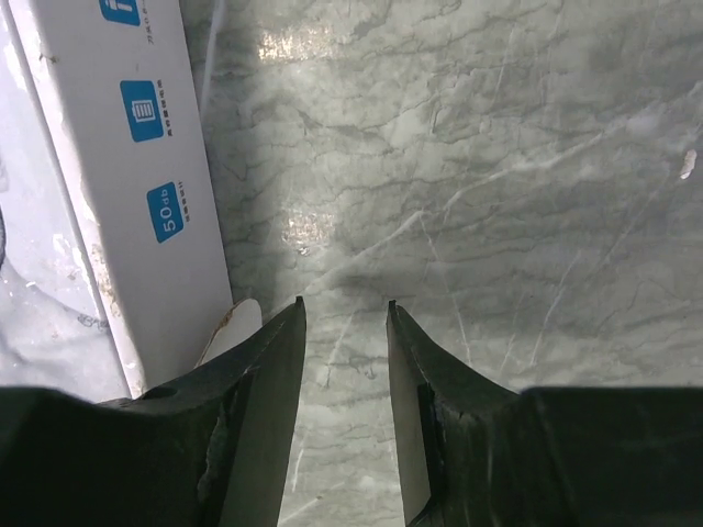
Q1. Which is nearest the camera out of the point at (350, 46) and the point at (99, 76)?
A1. The point at (99, 76) is in front.

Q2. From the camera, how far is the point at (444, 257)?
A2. 16cm or so.

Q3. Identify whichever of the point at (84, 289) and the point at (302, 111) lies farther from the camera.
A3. The point at (302, 111), it's more distant.

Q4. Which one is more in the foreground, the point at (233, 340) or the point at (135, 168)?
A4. Should be the point at (135, 168).

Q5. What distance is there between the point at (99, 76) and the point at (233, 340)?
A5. They're about 9cm apart.

